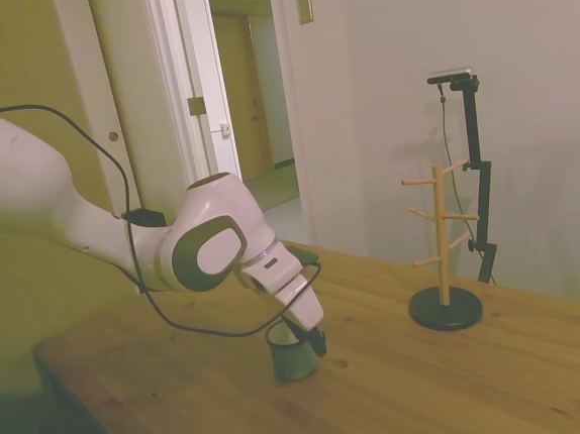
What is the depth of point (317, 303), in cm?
58.0
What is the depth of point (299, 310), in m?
0.565
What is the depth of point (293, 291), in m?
0.566
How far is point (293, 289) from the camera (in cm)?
56.7
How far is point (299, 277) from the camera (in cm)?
57.8
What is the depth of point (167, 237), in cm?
52.5
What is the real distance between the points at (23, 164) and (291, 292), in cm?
34.9
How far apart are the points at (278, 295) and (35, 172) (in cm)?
32.6
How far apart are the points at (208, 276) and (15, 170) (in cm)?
23.5
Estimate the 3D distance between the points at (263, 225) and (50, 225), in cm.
26.9
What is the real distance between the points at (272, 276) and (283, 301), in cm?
3.9
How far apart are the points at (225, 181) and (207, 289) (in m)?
0.152
